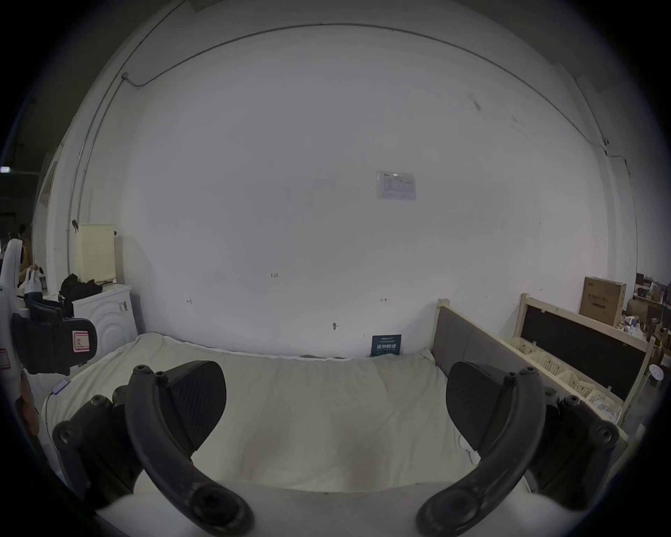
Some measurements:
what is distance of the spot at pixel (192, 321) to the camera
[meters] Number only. 1.094
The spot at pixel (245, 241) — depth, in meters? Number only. 1.040
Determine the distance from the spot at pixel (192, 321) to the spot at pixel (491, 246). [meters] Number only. 2.076
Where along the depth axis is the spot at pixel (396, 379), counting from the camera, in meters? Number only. 0.816
